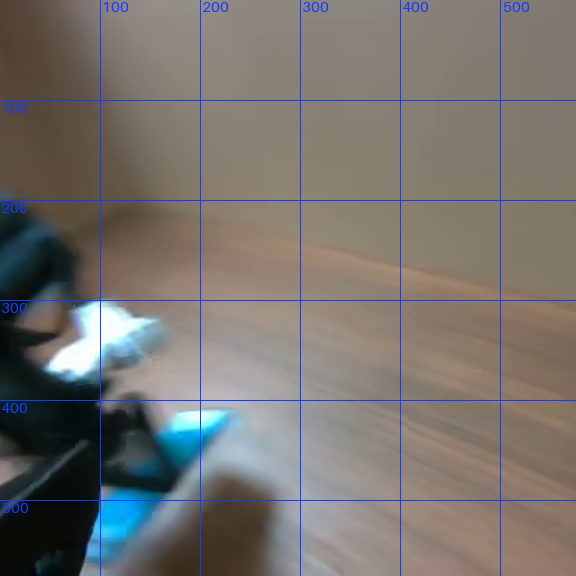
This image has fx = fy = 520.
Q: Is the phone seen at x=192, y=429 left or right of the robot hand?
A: Going by the photo, left.
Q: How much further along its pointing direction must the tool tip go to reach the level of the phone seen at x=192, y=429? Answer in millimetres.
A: Around 236 mm to go.
